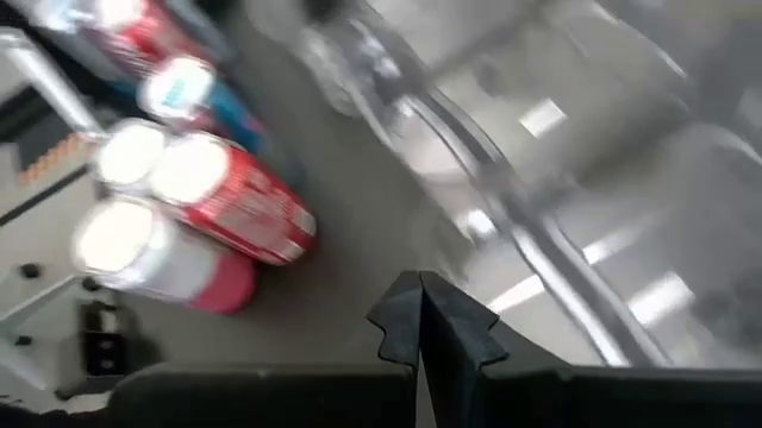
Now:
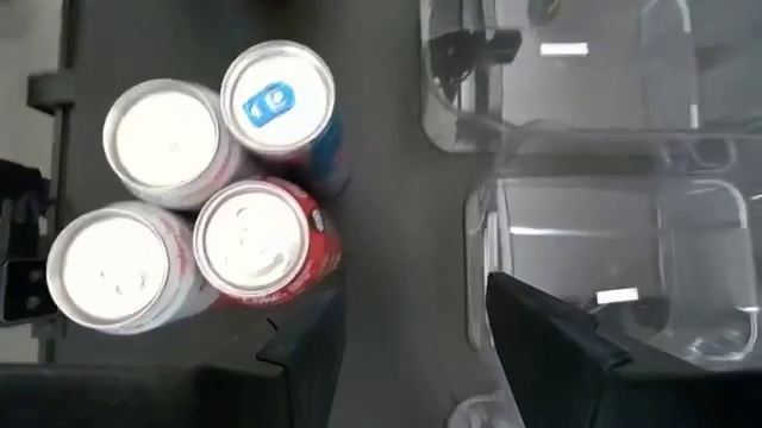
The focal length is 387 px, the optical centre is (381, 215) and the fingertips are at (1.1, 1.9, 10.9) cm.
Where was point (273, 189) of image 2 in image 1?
[189, 138]
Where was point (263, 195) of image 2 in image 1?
[184, 143]
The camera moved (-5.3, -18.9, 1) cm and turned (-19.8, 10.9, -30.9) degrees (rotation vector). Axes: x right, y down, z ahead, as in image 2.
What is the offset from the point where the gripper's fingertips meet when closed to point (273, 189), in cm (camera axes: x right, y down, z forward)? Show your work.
Same point in image 1: (189, 138)
Lens distortion: small
Corrected for the turn = (189, 138) rotated by (19.8, -10.9, 30.9) degrees = (172, -184)
Parallax in y = -184 − 189 = -373 px
Pixels from centre = -184 − 215 = -399 px
Depth = (focal length × move down − pixels from centre × move ahead) ÷ parallax = (387 × (-18.9) − (-399) × 1) ÷ (-373) = (-7314.3 − (-399)) ÷ (-373) = -6915.3 ÷ (-373) = 18.5 cm
Right of the camera = (x − centre x) × depth ÷ focal length = (273 − 381) × 18.5 ÷ 387 = -5.2 cm
Down from the camera = (y − centre y) × depth ÷ focal length = (189 − 215) × 18.5 ÷ 387 = -1.2 cm
From the fingertips = (right, down, depth) − fingertips = (-5.2, -1.2, 18.5) − (1.1, 1.9, 10.9) = (-6.3, -3.1, 7.6) cm
Between the fingers? no
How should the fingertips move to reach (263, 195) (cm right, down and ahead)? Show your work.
Same point in image 1: (184, 143)
Lens distortion: small
Corrected for the turn = (184, 143) rotated by (19.8, -10.9, 30.9) degrees = (163, -182)
Parallax in y = -182 − 195 = -377 px
Pixels from centre = -182 − 215 = -397 px
Depth = (focal length × move down − pixels from centre × move ahead) ÷ parallax = (387 × (-18.9) − (-397) × 1) ÷ (-377) = (-7314.3 − (-397)) ÷ (-377) = -6917.3 ÷ (-377) = 18.3 cm
Right of the camera = (x − centre x) × depth ÷ focal length = (263 − 381) × 18.3 ÷ 387 = -5.6 cm
Down from the camera = (y − centre y) × depth ÷ focal length = (195 − 215) × 18.3 ÷ 387 = -0.9 cm
From the fingertips = (right, down, depth) − fingertips = (-5.6, -0.9, 18.3) − (1.1, 1.9, 10.9) = (-6.7, -2.8, 7.4) cm
Between the fingers? no
